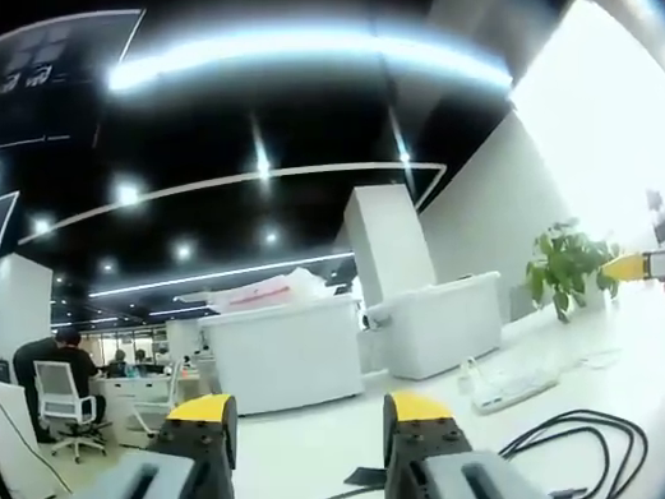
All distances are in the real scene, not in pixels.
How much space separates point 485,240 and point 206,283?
5025 millimetres

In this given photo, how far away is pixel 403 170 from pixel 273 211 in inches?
77.92

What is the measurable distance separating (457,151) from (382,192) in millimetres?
1252

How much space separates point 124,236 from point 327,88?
140.40 inches

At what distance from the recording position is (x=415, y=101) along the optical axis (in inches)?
95.98

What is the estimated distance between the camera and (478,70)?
1700mm

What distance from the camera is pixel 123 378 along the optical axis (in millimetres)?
1833

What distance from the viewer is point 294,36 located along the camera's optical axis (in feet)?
4.255

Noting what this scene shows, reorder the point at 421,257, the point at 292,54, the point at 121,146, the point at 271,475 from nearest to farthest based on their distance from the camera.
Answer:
the point at 271,475 → the point at 292,54 → the point at 121,146 → the point at 421,257

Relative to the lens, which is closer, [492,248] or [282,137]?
[282,137]

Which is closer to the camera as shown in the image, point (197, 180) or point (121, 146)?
point (121, 146)

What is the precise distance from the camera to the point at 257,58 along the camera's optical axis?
5.637ft

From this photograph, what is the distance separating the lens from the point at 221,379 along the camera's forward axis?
0.591 metres

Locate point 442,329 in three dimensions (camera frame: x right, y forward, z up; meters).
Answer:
(0.305, 0.674, -0.215)

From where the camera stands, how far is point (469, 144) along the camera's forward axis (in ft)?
10.026

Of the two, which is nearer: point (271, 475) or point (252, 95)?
point (271, 475)

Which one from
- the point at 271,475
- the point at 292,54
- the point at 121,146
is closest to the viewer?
the point at 271,475

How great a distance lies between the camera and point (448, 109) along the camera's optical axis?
2.532m

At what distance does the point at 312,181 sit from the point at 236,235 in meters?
1.635

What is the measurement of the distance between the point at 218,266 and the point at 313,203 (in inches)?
92.39

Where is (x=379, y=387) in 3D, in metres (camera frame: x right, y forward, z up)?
(0.143, 0.697, -0.394)

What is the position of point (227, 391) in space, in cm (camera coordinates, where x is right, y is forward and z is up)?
(-26.6, 58.6, -36.4)

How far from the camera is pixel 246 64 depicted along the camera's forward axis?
1746 millimetres
